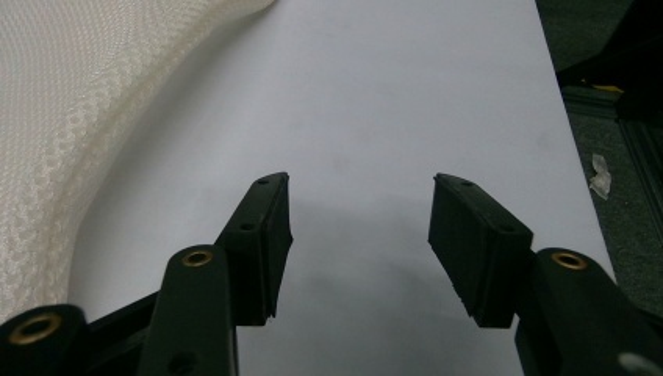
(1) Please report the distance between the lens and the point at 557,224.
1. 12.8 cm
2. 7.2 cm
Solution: 1
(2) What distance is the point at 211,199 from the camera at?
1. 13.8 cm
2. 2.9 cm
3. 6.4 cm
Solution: 1
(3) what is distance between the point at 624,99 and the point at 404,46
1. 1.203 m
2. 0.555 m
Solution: 1
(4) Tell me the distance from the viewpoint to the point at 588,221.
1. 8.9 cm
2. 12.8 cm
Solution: 2
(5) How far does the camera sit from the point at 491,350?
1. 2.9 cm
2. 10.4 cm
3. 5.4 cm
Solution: 2
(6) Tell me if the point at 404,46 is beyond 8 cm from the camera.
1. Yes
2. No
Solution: 1
